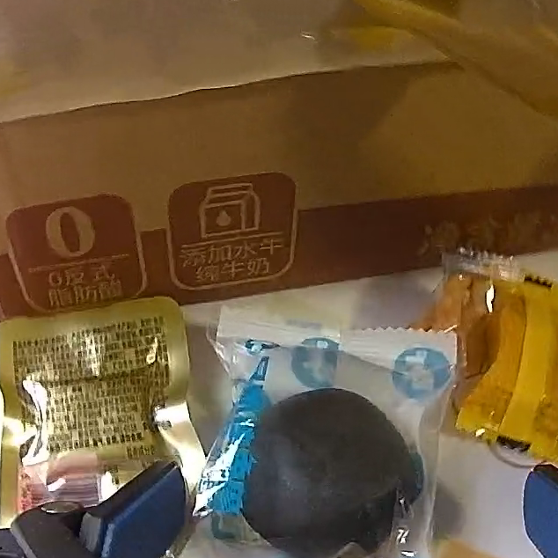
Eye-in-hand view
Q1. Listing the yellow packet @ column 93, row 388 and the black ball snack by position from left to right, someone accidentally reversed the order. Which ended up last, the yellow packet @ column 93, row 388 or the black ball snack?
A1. the yellow packet

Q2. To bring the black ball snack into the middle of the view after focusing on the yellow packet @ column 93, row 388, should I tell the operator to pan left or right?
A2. right

